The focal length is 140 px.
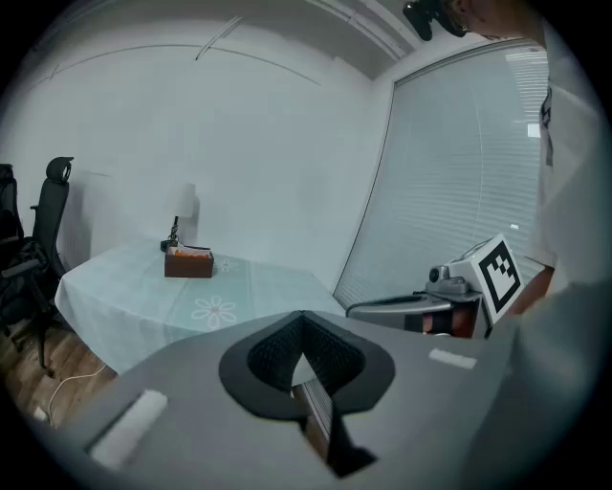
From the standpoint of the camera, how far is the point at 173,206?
1.744 feet

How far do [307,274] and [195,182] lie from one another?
0.936 m

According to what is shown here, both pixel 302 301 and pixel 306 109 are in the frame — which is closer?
pixel 302 301

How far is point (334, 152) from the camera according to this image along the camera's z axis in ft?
3.023

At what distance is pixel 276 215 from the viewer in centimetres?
90.7

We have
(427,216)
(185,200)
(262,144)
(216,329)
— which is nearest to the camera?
(216,329)

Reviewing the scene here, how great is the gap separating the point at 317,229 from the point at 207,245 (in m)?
0.749

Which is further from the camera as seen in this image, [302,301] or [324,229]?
[324,229]

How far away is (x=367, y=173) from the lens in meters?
0.818

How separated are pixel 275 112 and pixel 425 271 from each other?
3.837 ft

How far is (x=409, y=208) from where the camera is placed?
552 millimetres

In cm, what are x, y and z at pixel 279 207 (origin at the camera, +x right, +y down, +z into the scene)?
(-16.6, -23.8, 89.9)

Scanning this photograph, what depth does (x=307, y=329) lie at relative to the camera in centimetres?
9.4

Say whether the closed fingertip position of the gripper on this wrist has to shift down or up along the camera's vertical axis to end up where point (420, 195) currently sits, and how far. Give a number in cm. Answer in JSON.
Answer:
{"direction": "up", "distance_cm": 26.4}

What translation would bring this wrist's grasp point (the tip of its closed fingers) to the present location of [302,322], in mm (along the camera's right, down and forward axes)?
(-10, 3, -13)

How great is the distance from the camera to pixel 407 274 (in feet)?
1.677

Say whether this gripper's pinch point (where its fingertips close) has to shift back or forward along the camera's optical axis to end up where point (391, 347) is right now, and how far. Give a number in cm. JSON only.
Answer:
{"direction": "back", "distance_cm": 5.5}

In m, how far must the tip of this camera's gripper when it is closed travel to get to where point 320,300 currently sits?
0.685

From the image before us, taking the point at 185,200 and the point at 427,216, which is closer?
the point at 427,216

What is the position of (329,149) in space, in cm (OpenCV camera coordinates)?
(16.8, -66.7, 90.4)

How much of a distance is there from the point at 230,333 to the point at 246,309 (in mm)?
486

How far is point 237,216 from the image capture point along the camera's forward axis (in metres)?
0.818

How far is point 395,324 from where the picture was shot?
0.371ft

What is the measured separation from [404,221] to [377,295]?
0.360m

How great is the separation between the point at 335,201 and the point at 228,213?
73.3 cm

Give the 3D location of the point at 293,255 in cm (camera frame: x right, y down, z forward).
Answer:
(-8.9, 7.7, 101.7)

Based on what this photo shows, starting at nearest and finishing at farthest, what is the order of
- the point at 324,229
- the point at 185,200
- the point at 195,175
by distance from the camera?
the point at 185,200, the point at 195,175, the point at 324,229
